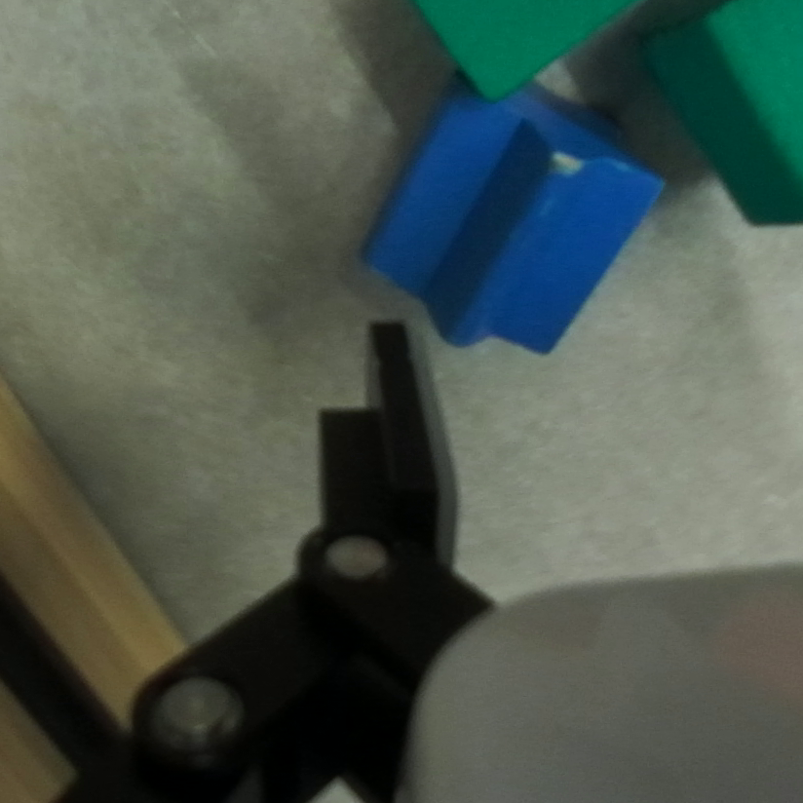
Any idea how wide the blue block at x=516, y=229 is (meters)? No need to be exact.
About 0.04 meters.
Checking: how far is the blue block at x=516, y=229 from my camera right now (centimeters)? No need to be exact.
About 18 centimeters.
